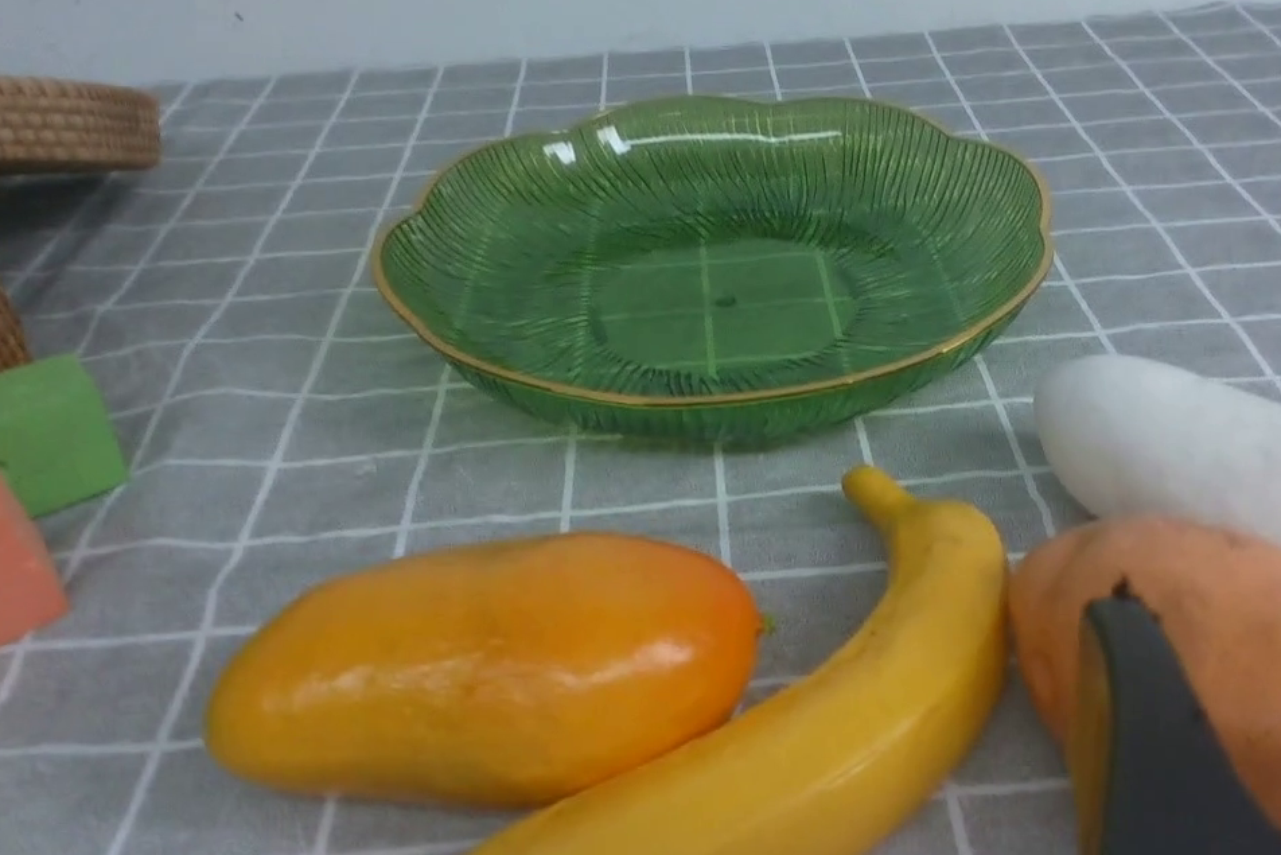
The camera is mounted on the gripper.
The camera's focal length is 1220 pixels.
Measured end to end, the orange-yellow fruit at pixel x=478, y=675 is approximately 120 mm.
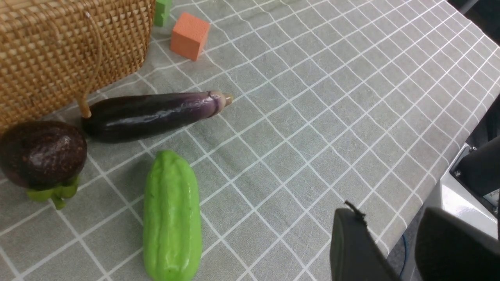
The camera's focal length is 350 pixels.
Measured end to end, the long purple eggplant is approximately 149 mm.
